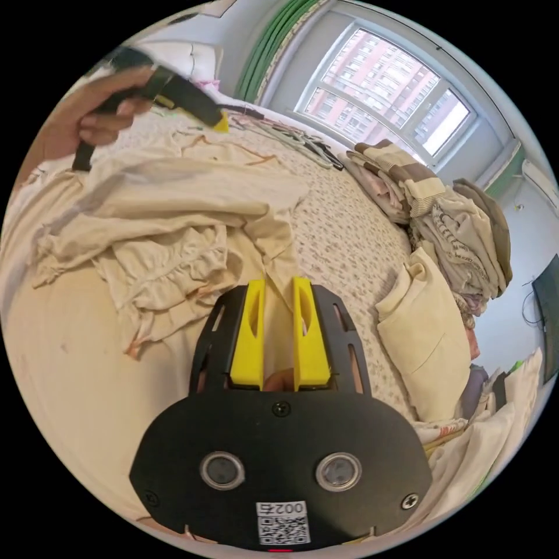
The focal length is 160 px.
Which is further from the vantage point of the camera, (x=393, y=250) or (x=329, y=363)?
(x=393, y=250)

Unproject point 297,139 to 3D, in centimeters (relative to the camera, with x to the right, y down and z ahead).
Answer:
(6.2, -57.3, 50.2)

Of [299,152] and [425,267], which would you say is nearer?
[425,267]

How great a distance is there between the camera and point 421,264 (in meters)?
0.226

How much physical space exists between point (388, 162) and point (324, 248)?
465 mm

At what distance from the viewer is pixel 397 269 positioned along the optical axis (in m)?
0.331

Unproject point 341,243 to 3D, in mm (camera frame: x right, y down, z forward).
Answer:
(109, -74, 282)

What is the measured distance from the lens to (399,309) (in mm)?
188

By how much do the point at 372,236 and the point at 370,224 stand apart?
48 millimetres

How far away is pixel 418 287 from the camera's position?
20.3 centimetres

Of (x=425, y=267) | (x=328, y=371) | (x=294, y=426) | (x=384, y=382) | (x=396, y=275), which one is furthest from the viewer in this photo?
(x=396, y=275)

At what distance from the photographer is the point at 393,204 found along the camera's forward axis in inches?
16.63

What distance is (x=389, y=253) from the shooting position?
1.176ft

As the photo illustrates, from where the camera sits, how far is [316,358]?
66mm

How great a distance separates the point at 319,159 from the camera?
47.3 cm

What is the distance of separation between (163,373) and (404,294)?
305mm

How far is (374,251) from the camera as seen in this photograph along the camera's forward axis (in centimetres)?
32.2

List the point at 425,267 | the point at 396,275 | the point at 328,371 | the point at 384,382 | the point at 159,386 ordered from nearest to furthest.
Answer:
the point at 328,371
the point at 159,386
the point at 384,382
the point at 425,267
the point at 396,275

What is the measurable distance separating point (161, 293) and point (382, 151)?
2.424 feet

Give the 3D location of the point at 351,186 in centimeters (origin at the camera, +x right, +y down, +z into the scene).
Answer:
(24.3, -33.4, 47.8)

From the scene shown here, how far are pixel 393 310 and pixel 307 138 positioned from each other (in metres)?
0.754

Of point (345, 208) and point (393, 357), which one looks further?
point (345, 208)

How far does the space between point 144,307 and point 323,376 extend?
0.133 meters
